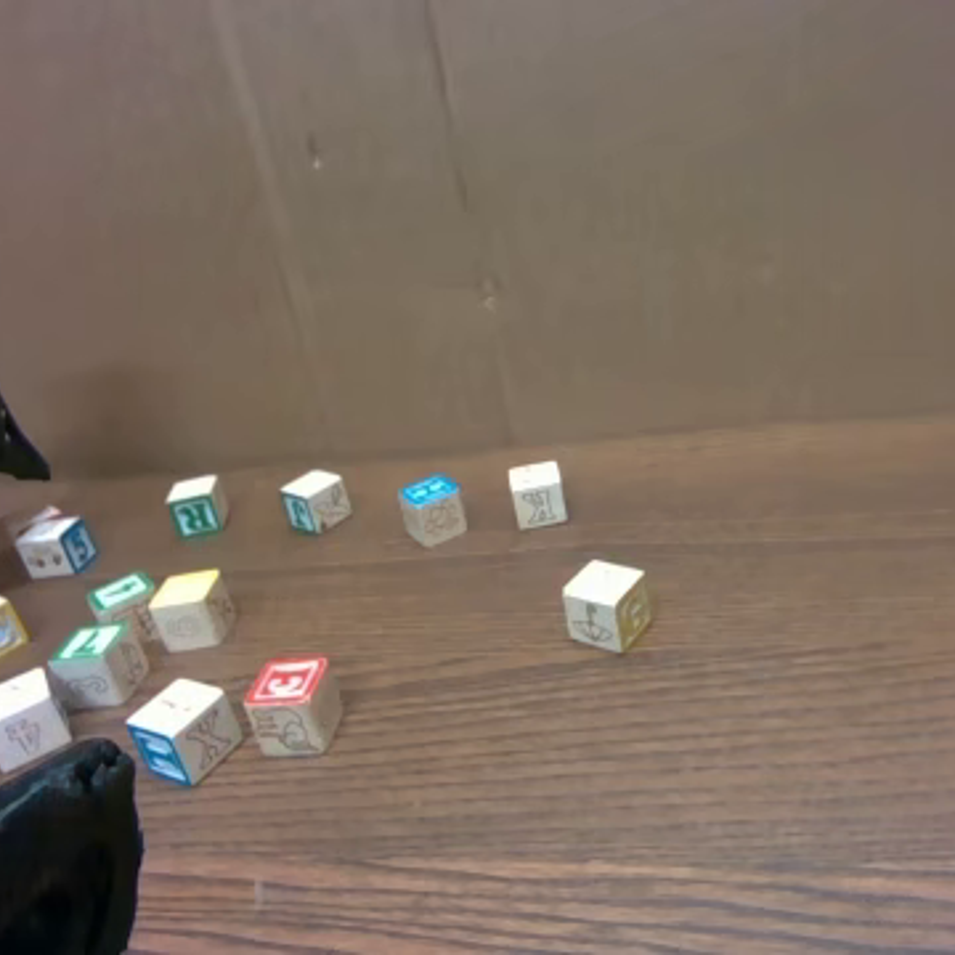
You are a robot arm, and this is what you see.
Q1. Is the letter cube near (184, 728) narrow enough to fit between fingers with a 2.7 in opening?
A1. Yes

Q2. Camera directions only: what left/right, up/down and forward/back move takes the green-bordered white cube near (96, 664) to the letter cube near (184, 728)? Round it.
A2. Right 3 in; down 1 in; back 2 in

